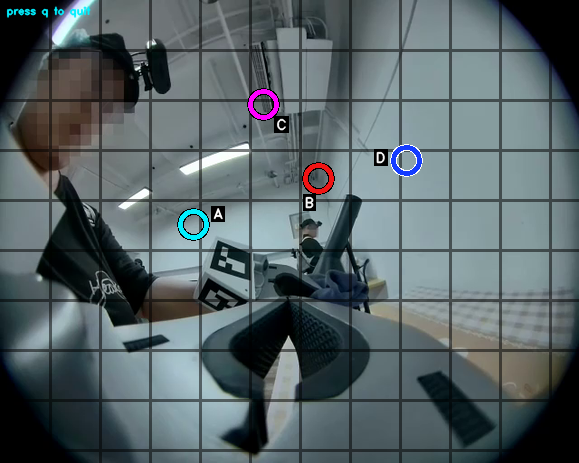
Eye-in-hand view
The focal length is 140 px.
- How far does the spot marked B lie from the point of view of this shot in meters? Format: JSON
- {"answer_m": 3.07}
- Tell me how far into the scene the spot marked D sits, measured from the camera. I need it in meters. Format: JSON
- {"answer_m": 0.75}
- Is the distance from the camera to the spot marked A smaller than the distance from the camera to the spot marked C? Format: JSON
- {"answer": false}
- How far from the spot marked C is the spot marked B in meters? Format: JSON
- {"answer_m": 2.05}
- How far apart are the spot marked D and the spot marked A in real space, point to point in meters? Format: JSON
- {"answer_m": 4.12}
